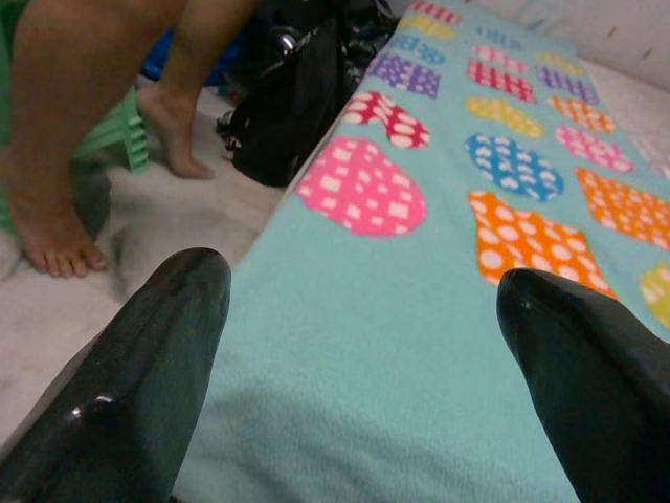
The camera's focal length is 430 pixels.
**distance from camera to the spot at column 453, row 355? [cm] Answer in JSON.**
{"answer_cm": 26.8}

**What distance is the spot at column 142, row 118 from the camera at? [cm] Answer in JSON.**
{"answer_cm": 87.3}

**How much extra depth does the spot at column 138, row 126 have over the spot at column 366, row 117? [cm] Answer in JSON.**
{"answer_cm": 39.7}

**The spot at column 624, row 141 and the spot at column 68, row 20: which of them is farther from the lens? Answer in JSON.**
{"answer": "spot at column 624, row 141"}

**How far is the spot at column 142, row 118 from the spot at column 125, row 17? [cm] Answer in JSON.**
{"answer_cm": 47.6}

